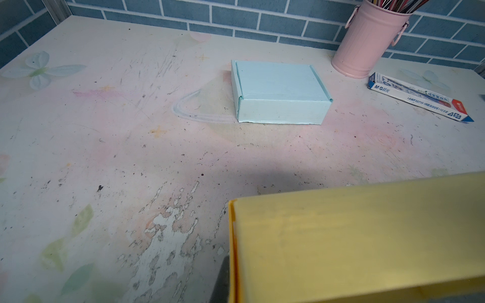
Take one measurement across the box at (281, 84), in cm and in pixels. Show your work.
Real size ≈ 11.3 cm
Opposite edges: (280, 123), (282, 63)
Apparent size = √((282 − 280)² + (123 − 63)²) = 60 px
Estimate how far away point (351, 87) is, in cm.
38.1
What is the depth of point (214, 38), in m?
0.438
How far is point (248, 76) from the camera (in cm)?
28.6
